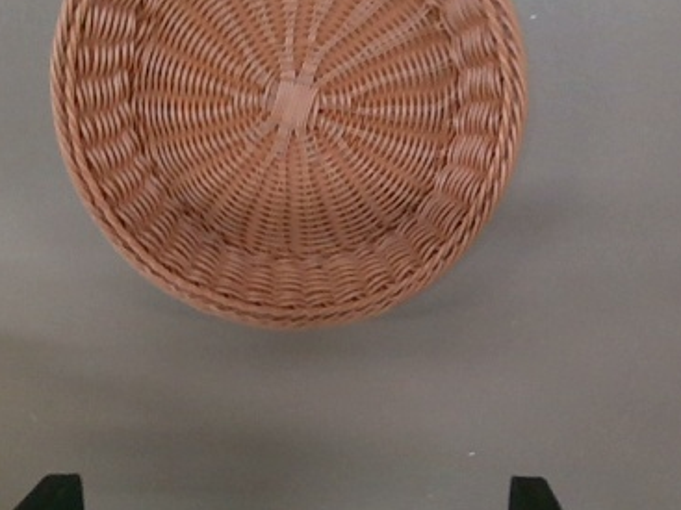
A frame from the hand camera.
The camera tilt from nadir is 16 degrees.
